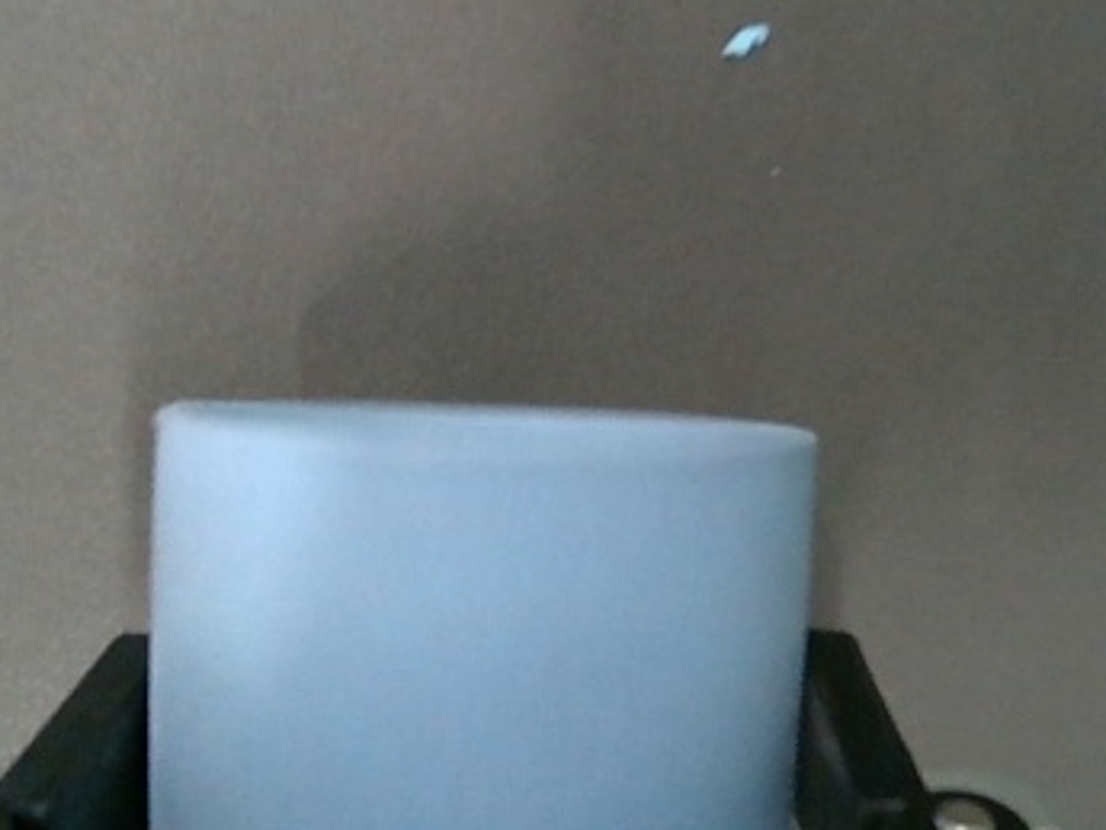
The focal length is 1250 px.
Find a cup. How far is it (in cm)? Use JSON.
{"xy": [479, 652], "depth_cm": 11.0}
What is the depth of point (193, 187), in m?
0.184
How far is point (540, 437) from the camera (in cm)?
11.1
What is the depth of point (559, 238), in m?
0.189
